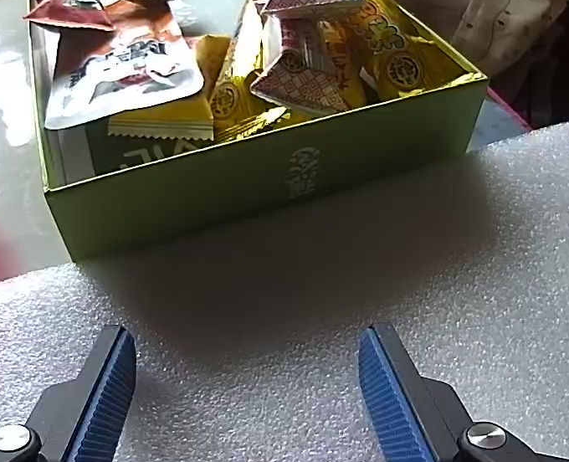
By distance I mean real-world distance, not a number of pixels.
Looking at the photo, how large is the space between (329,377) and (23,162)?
0.452 feet

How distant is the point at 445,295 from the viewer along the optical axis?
0.459 ft

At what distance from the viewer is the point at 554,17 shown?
0.527 meters

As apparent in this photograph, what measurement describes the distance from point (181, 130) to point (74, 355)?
0.277 feet

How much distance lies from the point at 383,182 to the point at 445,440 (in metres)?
0.103

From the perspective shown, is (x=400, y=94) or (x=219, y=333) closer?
(x=219, y=333)

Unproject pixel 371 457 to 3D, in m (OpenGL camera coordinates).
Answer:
(0.021, -0.053, -0.111)

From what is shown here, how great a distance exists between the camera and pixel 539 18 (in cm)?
51.7

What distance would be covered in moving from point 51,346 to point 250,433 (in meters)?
0.057

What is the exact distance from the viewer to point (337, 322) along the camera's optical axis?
134 millimetres

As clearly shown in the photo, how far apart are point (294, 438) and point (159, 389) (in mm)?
35

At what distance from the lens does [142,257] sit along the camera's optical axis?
0.475 ft

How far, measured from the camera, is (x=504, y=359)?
0.127 metres

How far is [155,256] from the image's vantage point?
0.476 ft

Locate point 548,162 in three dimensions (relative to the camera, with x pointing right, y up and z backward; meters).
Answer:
(0.098, 0.024, -0.172)

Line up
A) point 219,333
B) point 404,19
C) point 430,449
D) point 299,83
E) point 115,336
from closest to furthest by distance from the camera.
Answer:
point 430,449, point 115,336, point 219,333, point 299,83, point 404,19

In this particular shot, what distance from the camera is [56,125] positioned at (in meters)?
0.147

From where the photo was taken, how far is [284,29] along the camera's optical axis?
16.5 cm

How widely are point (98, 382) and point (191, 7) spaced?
223 millimetres

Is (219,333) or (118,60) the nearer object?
(219,333)

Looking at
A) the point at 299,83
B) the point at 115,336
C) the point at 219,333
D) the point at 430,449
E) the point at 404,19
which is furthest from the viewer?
the point at 404,19

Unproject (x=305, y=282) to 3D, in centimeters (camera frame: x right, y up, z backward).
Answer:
(0.6, -1.4, -14.2)
